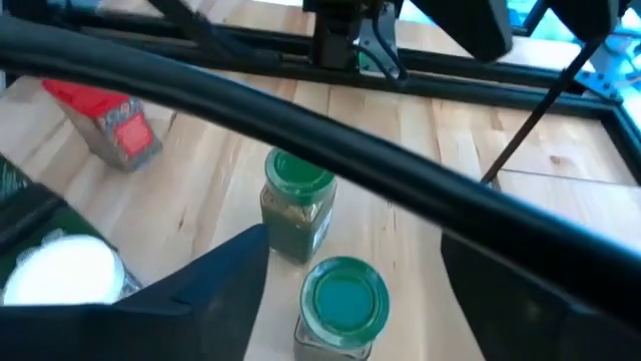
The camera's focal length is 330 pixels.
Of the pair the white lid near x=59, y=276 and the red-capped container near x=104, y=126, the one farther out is the red-capped container.
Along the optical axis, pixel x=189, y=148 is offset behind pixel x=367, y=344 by nineteen centimetres.
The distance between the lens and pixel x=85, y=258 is sixteen centimetres.
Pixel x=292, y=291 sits twenty-six centimetres from the camera.
